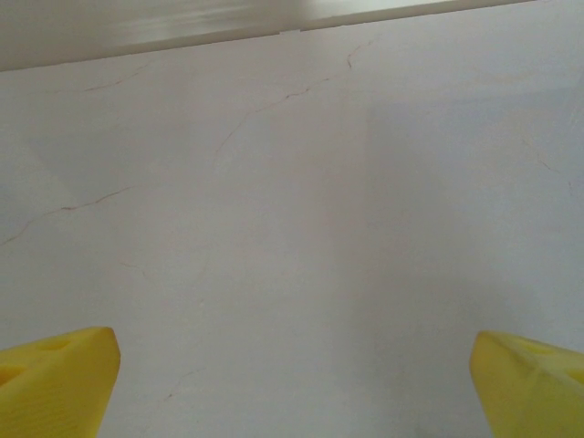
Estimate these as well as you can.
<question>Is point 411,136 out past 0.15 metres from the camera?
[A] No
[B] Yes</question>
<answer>B</answer>
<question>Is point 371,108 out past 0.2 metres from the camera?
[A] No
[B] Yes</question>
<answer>B</answer>
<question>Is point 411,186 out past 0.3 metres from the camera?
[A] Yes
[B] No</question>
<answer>B</answer>
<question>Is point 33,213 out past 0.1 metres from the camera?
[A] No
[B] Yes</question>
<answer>B</answer>
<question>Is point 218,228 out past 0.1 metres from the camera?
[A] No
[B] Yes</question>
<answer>B</answer>
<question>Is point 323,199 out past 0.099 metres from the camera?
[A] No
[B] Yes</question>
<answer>B</answer>
